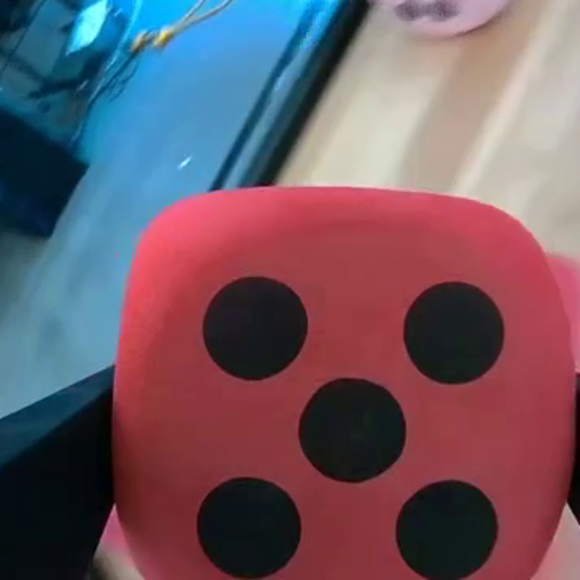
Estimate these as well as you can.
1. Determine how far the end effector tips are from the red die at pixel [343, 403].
Looks like 2.5 centimetres.
